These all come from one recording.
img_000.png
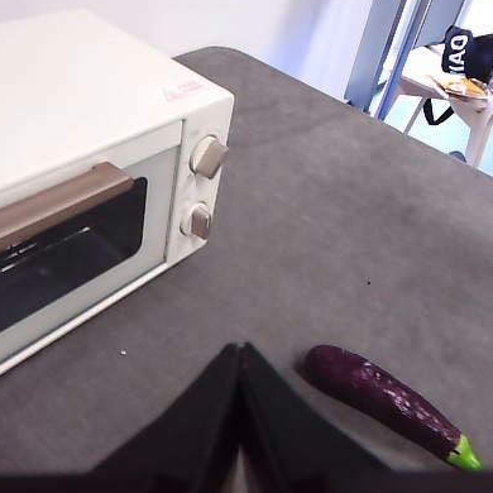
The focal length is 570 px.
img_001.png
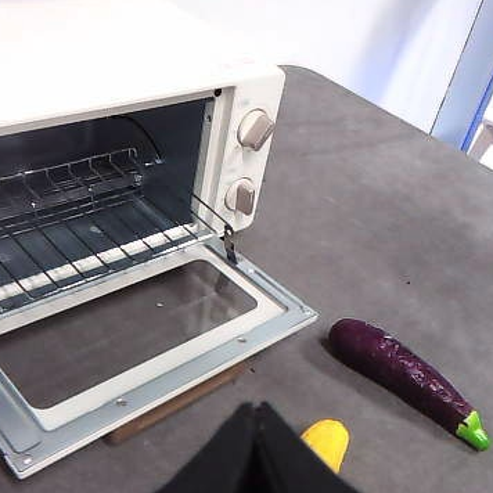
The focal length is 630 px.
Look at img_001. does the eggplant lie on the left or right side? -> right
